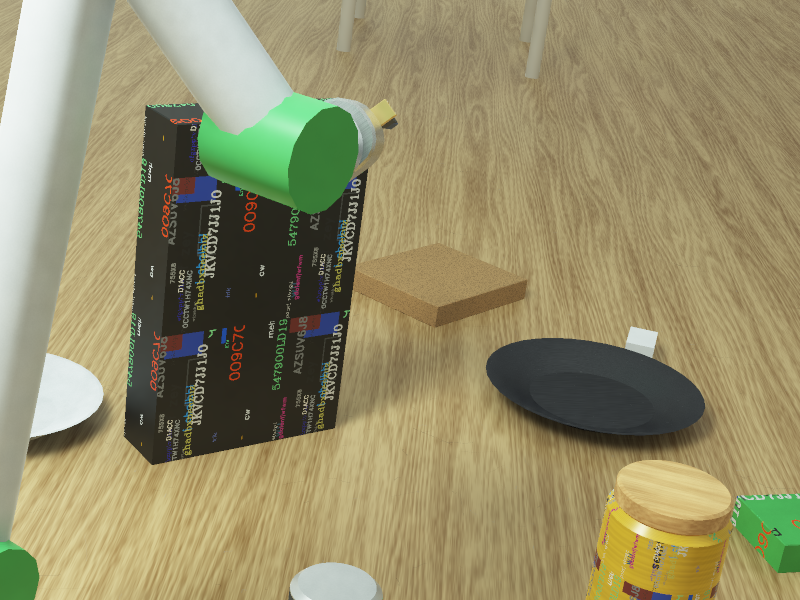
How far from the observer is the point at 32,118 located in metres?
0.741

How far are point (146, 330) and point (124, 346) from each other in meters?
0.240

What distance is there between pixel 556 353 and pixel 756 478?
0.863 ft

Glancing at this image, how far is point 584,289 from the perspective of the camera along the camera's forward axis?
1689mm

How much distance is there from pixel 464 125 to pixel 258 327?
49.27 inches

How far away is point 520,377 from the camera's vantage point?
1.401m

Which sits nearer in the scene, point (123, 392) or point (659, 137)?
point (123, 392)

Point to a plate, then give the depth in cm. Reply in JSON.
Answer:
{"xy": [595, 386], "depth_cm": 141.6}

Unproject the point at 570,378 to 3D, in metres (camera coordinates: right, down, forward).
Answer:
(0.174, 0.080, 1.426)

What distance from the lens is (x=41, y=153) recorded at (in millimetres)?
745

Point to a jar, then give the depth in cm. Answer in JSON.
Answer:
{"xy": [662, 534], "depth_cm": 90.2}

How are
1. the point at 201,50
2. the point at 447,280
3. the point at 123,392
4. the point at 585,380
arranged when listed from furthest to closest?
the point at 447,280
the point at 585,380
the point at 123,392
the point at 201,50

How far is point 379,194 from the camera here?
76.16 inches

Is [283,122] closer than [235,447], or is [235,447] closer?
[283,122]

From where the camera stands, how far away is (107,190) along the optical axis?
1797 mm

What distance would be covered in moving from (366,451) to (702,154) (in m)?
1.336

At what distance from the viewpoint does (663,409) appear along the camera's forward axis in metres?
1.378

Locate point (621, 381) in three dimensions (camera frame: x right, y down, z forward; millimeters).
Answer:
(227, 84, 1435)

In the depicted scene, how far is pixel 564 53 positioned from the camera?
307.0cm
